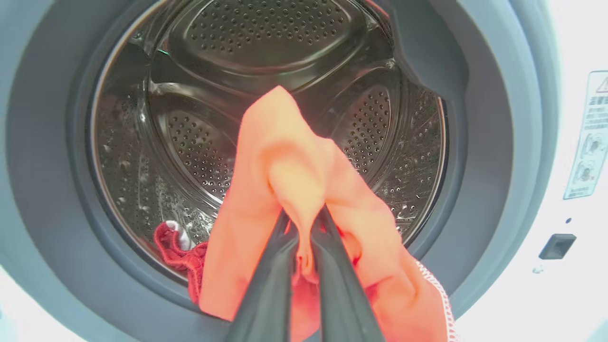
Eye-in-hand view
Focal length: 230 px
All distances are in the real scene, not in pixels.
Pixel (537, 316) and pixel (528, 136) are 16.3 centimeters apart.
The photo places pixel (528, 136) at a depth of 10.4 centimeters.
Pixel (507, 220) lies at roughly 13.0 centimeters from the camera.
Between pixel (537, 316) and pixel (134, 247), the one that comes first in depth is pixel (537, 316).
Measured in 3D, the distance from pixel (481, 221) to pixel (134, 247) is 28.9 centimeters.
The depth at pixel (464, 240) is 16.5 centimeters.
